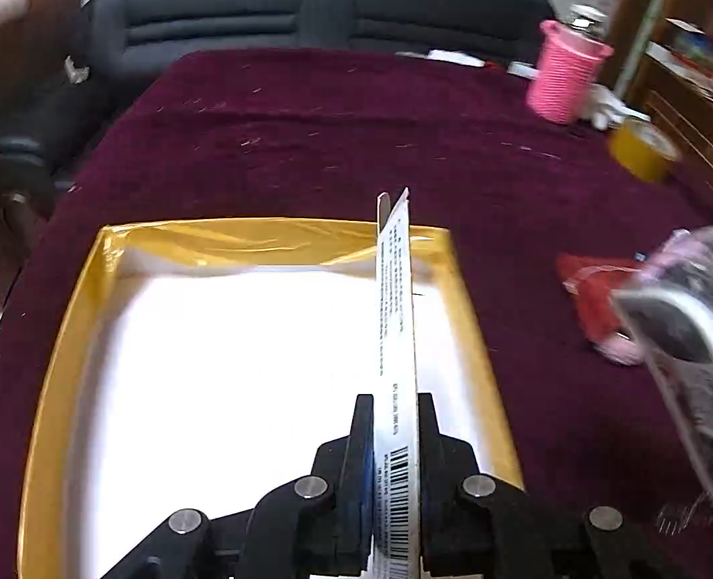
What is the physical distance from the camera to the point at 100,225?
28.2 centimetres

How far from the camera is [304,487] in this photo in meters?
0.079

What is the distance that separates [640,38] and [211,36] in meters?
1.638

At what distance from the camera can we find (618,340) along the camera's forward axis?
247mm

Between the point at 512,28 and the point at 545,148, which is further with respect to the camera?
the point at 512,28

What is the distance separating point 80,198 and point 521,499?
1.266 ft

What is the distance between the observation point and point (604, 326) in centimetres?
24.8

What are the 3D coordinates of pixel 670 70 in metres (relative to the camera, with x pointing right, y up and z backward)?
(1.044, 0.766, -0.934)

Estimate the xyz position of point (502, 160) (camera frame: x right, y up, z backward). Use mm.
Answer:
(158, 143, -412)

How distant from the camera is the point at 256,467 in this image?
0.184m

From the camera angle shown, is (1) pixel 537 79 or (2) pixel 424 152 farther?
(1) pixel 537 79

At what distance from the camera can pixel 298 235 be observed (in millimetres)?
250

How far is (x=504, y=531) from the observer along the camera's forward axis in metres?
0.062

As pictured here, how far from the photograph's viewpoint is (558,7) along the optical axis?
1.324 meters

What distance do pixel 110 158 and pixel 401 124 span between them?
0.315 meters

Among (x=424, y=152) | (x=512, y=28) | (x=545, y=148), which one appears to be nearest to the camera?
(x=424, y=152)

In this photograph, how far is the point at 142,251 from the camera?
0.777 ft

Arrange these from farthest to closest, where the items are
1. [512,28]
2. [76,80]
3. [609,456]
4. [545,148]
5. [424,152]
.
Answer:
[512,28], [76,80], [545,148], [424,152], [609,456]

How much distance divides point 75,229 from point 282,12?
4.015ft

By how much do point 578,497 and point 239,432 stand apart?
0.194 m

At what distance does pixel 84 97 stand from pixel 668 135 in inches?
75.28

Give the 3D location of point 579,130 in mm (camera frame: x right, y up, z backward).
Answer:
(329, 242, -514)

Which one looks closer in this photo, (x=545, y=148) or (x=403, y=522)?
(x=403, y=522)
